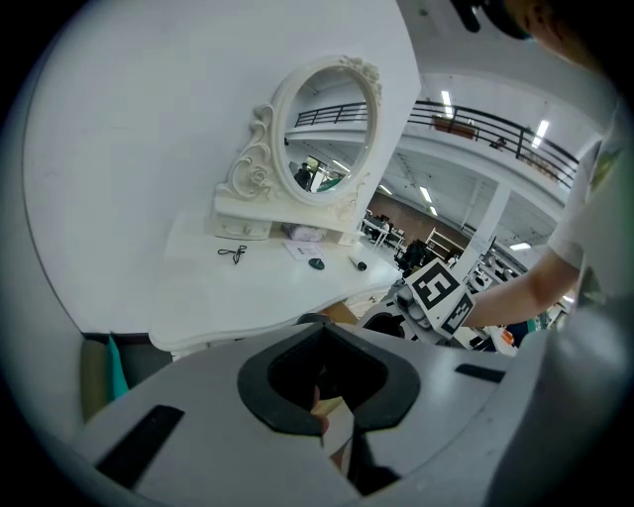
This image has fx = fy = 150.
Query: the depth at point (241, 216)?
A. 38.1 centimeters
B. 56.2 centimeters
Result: A
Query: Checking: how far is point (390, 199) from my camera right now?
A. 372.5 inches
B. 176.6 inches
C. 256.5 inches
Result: B
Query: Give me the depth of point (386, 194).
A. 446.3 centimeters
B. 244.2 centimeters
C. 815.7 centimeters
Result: A
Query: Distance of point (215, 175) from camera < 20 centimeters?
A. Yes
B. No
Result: B
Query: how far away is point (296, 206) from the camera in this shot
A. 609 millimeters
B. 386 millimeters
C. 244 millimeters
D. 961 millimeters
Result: A
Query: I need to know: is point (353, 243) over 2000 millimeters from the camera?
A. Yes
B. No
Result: B
